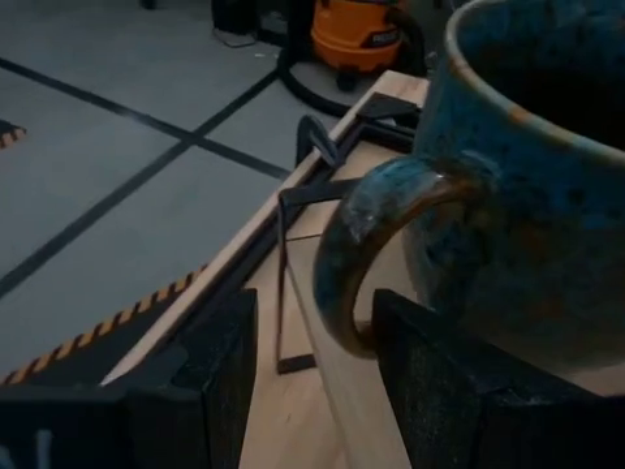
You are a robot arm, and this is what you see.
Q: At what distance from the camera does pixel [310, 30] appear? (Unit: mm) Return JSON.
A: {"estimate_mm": 2416}
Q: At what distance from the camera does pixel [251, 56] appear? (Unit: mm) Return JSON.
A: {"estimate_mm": 2482}
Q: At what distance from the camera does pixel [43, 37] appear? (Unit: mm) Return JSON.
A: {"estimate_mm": 2507}
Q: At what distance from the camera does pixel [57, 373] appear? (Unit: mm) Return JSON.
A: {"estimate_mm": 1134}
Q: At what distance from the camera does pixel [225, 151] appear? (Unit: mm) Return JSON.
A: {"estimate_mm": 1862}
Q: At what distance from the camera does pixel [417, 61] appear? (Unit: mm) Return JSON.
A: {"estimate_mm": 2244}
